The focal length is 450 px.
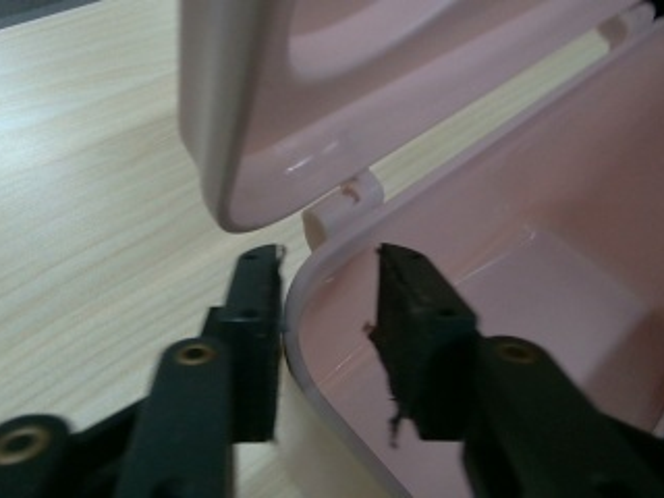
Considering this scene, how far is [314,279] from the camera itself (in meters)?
0.097

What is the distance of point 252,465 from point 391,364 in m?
0.126

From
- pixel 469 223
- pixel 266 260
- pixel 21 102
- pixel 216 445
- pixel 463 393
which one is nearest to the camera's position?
pixel 216 445

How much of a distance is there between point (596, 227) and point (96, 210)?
0.272m

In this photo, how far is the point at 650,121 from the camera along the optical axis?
214mm

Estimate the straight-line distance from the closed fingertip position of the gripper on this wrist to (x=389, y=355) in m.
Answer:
0.029

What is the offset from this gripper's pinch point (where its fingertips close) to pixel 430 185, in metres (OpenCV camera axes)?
(0.027, -0.024, 0.016)

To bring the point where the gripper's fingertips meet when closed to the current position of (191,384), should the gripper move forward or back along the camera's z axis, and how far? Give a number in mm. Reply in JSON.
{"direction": "back", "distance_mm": 53}

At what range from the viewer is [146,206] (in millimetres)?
245

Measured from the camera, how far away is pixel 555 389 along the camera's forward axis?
6.3 centimetres

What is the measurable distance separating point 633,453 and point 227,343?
0.055 metres

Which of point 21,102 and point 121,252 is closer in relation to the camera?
point 121,252

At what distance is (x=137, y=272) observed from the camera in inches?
8.74

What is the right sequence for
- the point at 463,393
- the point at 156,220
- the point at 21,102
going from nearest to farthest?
the point at 463,393
the point at 156,220
the point at 21,102

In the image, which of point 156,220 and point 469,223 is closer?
point 469,223

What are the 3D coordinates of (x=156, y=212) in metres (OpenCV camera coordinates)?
(-0.098, -0.020, 0.244)

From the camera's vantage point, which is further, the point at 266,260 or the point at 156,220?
the point at 156,220

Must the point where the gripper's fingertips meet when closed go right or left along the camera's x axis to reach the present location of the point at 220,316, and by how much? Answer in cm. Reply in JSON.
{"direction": "left", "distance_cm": 2.0}

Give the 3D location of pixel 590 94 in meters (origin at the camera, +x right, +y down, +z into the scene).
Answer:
(0.107, -0.065, 0.196)

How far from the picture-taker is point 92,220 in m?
0.234

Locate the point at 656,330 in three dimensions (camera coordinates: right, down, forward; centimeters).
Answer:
(16.8, 4.3, 24.8)

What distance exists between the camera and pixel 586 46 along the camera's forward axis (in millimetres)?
410

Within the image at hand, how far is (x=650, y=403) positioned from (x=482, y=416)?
0.686 feet

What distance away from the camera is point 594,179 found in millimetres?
245

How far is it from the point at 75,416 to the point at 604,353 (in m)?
0.252

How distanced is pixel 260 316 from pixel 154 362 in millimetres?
148

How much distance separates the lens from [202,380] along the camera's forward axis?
0.061m
